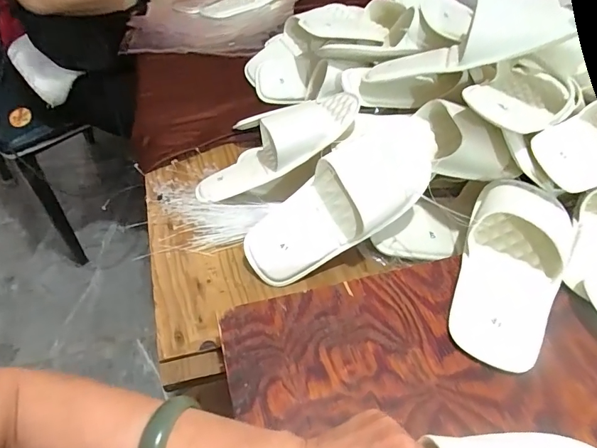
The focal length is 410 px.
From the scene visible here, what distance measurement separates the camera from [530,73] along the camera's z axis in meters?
0.56

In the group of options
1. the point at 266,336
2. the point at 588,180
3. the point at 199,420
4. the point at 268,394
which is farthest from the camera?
the point at 588,180

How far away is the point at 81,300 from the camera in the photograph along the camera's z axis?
1.14m

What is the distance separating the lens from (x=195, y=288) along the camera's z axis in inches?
17.54

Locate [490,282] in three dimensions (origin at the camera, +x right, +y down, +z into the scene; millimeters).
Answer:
(186, 57, 394)

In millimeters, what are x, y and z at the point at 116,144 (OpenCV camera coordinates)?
(-607, -267, 1357)

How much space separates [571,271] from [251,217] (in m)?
0.34

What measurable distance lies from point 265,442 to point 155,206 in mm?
352

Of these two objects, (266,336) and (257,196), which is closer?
(266,336)

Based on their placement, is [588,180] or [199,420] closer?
[199,420]

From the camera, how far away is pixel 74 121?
944 millimetres

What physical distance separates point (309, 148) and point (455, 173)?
0.577 ft

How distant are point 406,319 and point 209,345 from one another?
193 millimetres

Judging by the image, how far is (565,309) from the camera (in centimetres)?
38.4

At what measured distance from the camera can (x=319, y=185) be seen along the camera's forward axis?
1.506 ft

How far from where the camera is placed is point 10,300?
1139 mm

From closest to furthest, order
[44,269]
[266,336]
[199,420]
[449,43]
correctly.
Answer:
[199,420] < [266,336] < [449,43] < [44,269]

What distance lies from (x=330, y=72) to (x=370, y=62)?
2.41 inches

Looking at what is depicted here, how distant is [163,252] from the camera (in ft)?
1.56

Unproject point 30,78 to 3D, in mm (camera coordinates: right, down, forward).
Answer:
(-533, -289, 809)

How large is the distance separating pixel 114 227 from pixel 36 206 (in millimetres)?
301

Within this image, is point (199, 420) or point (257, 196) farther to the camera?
point (257, 196)

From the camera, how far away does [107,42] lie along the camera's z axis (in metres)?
0.84
